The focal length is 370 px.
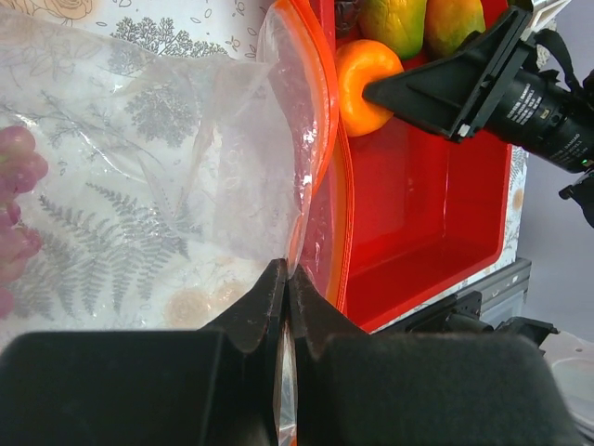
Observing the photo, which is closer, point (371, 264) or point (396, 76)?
point (396, 76)

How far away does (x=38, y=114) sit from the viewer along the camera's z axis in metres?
0.226

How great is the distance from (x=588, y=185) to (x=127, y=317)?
384 mm

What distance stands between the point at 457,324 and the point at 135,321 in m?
0.458

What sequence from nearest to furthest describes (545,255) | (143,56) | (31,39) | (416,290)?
(31,39), (143,56), (416,290), (545,255)

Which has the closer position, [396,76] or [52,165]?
[52,165]

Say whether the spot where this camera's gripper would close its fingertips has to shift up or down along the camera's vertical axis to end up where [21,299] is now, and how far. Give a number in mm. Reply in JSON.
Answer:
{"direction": "down", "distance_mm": 31}

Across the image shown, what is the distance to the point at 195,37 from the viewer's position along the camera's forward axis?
0.272m

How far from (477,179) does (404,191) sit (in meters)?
0.102

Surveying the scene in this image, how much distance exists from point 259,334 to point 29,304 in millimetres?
241

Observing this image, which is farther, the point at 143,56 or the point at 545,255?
the point at 545,255

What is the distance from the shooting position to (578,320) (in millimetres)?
681

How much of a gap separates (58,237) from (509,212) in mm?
678

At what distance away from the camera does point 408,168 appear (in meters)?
0.441

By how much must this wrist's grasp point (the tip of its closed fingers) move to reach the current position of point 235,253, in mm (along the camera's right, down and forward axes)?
(-48, 6, 178)

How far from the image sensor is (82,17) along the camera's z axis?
0.752 feet

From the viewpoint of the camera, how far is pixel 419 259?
0.450 meters

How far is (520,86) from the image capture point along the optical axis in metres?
0.278

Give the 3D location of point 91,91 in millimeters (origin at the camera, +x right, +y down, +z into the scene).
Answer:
(-132, -90, 240)

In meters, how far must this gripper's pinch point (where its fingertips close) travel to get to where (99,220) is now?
0.174

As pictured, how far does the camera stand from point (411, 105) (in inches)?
11.77

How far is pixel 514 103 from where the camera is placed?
0.931 feet

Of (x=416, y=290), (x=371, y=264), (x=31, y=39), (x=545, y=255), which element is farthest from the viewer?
(x=545, y=255)

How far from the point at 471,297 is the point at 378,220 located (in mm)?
296

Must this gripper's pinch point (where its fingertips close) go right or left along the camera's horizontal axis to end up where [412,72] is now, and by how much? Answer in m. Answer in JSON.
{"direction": "right", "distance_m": 0.100}

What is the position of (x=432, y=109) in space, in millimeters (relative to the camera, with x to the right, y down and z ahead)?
(117, -95, 295)

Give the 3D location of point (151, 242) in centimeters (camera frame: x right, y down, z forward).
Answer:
(-10.7, 1.3, 28.3)
